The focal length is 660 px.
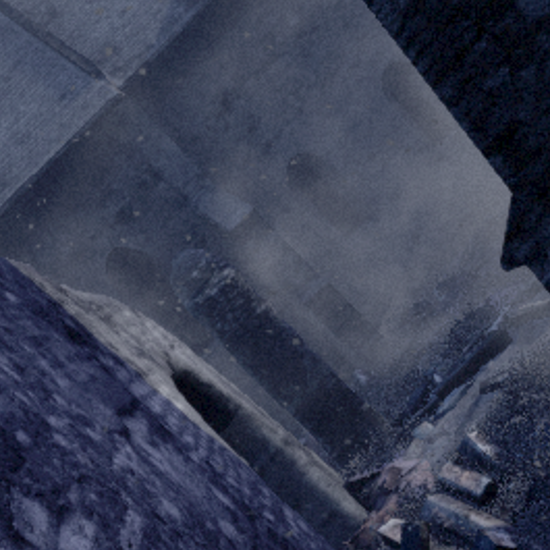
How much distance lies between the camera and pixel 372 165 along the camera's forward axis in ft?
49.1

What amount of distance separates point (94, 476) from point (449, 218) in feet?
45.6

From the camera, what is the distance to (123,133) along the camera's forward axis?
14063 mm

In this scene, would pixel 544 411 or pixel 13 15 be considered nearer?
pixel 544 411

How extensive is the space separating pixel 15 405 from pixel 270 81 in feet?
44.3

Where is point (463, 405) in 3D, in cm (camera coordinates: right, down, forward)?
(240, 166, 809)

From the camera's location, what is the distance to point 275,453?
7.29 metres

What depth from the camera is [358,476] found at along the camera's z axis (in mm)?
8183

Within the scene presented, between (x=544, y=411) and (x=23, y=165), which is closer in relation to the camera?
(x=544, y=411)

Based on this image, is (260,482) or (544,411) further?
(544,411)

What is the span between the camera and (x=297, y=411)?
933cm

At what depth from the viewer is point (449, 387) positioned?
8786mm

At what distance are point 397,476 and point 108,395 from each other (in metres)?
5.33

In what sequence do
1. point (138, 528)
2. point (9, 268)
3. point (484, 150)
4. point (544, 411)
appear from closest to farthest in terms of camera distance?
point (138, 528) → point (484, 150) → point (9, 268) → point (544, 411)

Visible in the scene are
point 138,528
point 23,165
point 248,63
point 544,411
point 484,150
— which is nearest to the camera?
point 138,528

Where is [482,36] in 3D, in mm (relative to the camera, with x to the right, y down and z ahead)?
(877, -952, 2968)

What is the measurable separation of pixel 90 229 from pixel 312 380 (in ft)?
20.9

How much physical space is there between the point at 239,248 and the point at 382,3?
10211 millimetres

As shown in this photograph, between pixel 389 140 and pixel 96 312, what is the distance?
35.5ft

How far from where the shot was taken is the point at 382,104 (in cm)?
1514

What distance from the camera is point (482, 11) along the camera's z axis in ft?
9.65

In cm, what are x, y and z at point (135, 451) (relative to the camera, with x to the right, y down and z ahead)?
(-58, 76, 278)

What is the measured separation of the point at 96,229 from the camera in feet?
45.2
